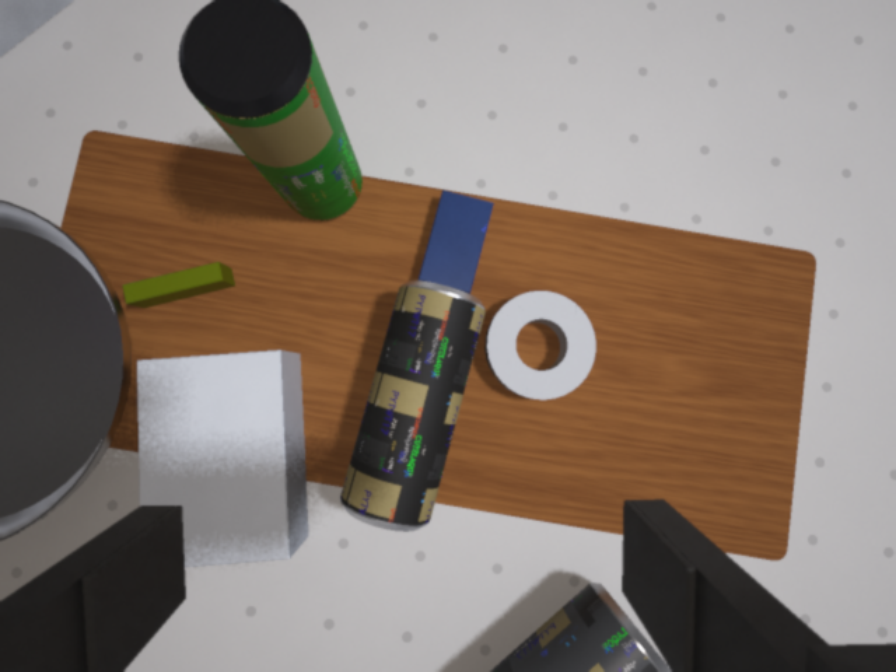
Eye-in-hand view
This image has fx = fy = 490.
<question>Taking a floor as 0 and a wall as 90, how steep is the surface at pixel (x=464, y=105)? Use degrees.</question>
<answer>0°</answer>
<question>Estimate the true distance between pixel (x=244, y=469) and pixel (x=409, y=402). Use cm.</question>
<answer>10 centimeters</answer>
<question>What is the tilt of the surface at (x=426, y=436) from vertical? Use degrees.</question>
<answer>63°</answer>
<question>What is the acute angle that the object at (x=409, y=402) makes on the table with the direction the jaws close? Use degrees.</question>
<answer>75°</answer>
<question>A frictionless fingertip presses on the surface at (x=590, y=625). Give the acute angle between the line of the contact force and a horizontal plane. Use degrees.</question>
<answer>29°</answer>
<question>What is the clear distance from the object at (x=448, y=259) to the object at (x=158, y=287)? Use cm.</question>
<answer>12 centimeters</answer>
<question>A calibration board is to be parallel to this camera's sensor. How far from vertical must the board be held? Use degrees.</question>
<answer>85°</answer>
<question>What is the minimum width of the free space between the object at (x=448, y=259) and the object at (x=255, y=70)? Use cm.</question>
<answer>5 centimeters</answer>
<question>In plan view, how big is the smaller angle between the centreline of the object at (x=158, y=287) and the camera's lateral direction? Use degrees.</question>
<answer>14°</answer>
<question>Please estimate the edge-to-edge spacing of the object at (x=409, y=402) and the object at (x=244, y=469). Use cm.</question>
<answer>3 centimeters</answer>
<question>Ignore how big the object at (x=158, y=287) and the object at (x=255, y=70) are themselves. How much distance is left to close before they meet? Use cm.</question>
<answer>5 centimeters</answer>
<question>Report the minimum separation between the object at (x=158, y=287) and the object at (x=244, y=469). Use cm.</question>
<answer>4 centimeters</answer>
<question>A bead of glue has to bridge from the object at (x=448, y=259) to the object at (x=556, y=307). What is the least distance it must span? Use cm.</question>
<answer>2 centimeters</answer>
